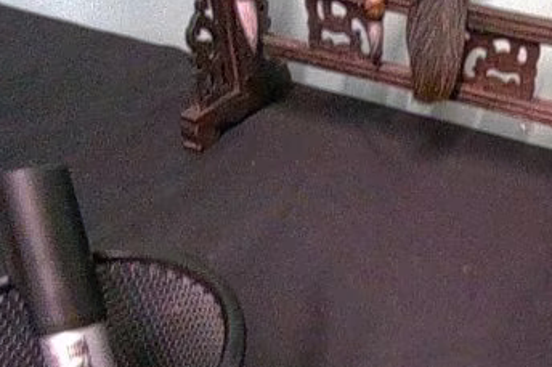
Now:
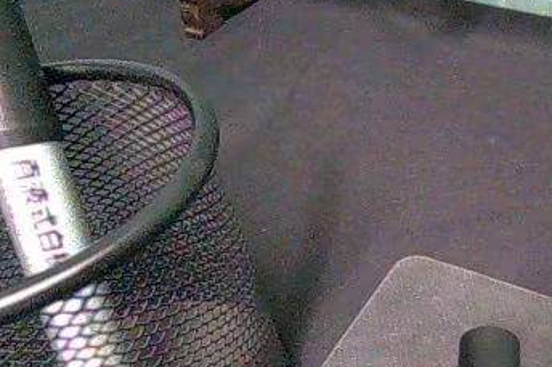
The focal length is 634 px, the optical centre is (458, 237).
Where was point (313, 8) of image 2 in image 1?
[303, 124]
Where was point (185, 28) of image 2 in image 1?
[184, 142]
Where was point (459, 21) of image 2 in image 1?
[437, 143]
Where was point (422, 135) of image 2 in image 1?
[403, 261]
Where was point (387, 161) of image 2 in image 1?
[371, 286]
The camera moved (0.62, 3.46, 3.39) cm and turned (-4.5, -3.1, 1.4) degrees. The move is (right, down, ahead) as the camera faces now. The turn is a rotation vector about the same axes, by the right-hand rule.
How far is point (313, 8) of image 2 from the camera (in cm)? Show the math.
Match in image 1: (303, 124)
Lens distortion: small
Without the rotation = (303, 124) rotated by (4.5, 3.1, -1.4) degrees = (333, 77)
Disparity in y = 77 - 8 = 69 px
Pixels from centre = 77 - 237 = -160 px
Depth = (focal length * move down - pixels from centre * move ahead) / disparity = (634 * 3.46 - (-160) * 3.39) / 69 = (2193.64 - (-542.4)) / 69 = 2736.04 / 69 = 39.7 cm
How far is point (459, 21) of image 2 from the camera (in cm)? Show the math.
Match in image 1: (437, 143)
Lens distortion: small
Without the rotation = (437, 143) rotated by (4.5, 3.1, -1.4) degrees = (468, 92)
Disparity in y = 92 - 21 = 71 px
Pixels from centre = 92 - 237 = -145 px
Depth = (focal length * move down - pixels from centre * move ahead) / disparity = (634 * 3.46 - (-145) * 3.39) / 71 = (2193.64 - (-491.55)) / 71 = 2685.19 / 71 = 37.8 cm
